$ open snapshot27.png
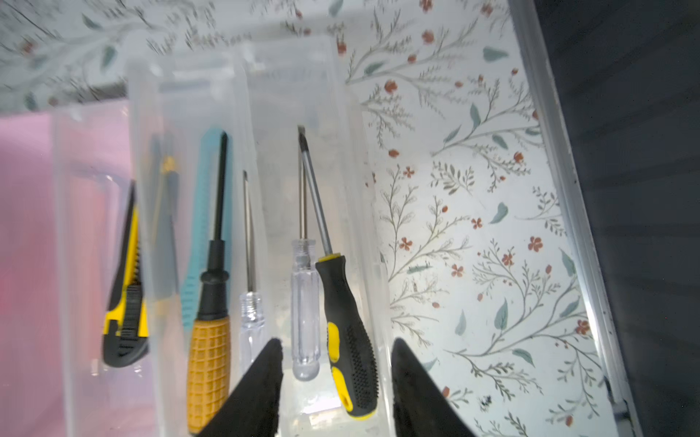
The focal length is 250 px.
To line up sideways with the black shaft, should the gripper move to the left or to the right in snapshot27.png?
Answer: left
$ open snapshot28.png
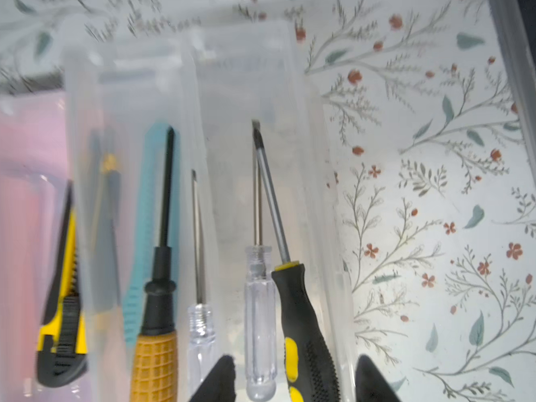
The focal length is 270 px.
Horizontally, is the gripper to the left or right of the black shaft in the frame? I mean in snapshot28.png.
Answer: right
